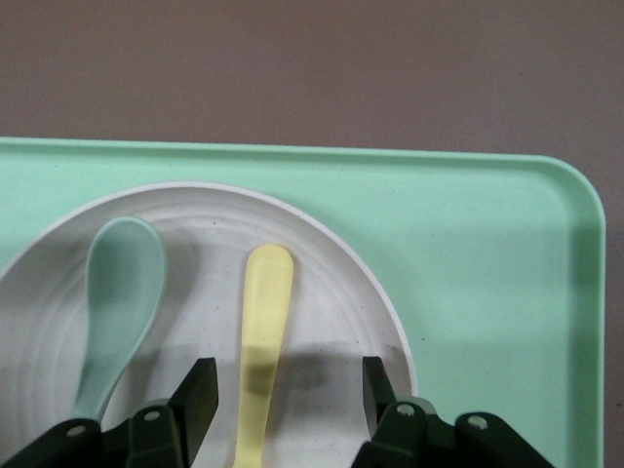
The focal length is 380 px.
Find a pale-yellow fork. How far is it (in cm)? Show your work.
Pixel: (266, 312)
Edge pixels: (240, 354), (278, 358)
Size in the image = sqrt((278 - 240)**2 + (358 - 354)**2) = 38 px
Actual size ~ 1.8 cm
Depth = focal length * actual size / size in the image = 380 * 1.8 / 38 = 18.0 cm
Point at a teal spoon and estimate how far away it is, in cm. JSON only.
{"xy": [119, 292], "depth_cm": 16.7}
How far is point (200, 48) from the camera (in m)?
0.196
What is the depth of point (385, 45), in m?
0.198
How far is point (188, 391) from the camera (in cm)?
12.8
